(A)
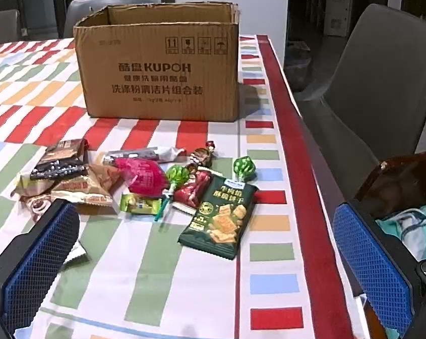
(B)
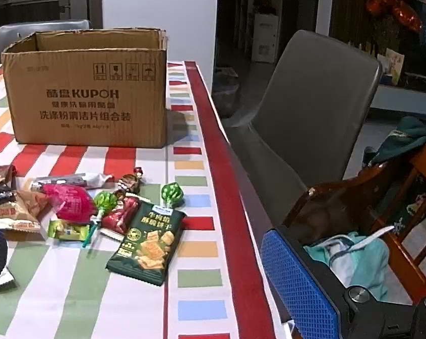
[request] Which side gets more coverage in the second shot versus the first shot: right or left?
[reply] right
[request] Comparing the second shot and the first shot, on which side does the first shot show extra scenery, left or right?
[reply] left
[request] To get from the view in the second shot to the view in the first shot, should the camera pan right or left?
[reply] left
